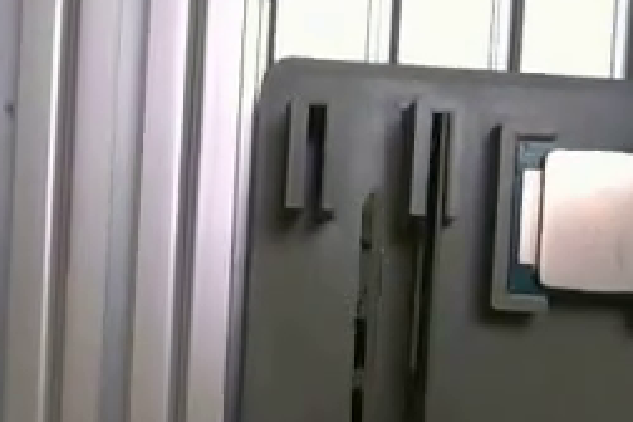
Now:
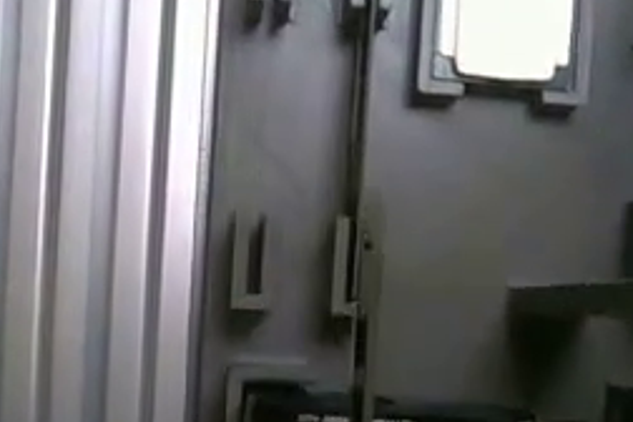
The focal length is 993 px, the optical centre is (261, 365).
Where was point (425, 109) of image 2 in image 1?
[499, 324]
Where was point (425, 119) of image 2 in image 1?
[499, 335]
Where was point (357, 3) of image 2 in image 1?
[418, 211]
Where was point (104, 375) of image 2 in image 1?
out of view
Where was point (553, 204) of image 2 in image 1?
out of view
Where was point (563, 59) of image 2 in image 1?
out of view
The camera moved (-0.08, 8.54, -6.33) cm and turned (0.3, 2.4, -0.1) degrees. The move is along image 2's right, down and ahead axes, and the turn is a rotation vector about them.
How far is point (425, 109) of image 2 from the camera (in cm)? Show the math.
In image 1: (499, 324)
Lens distortion: small
Without the rotation = (499, 324) rotated by (-0.3, -2.4, 0.1) degrees = (455, 330)
Shift in y = 330 − 109 = 221 px
Pixels from centre = 330 − 365 = -35 px
Depth = (focal length × move down − pixels from centre × move ahead) / shift = (993 × 8.54 − (-35) × (-6.33)) / 221 = (8480.22 − 221.55) / 221 = 8258.67 / 221 = 37.4 cm
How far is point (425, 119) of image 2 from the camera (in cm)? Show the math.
In image 1: (499, 335)
Lens distortion: small
Without the rotation = (499, 335) rotated by (-0.3, -2.4, 0.1) degrees = (455, 341)
Shift in y = 341 − 119 = 222 px
Pixels from centre = 341 − 365 = -24 px
Depth = (focal length × move down − pixels from centre × move ahead) / shift = (993 × 8.54 − (-24) × (-6.33)) / 222 = (8480.22 − 151.92) / 222 = 8328.3 / 222 = 37.5 cm
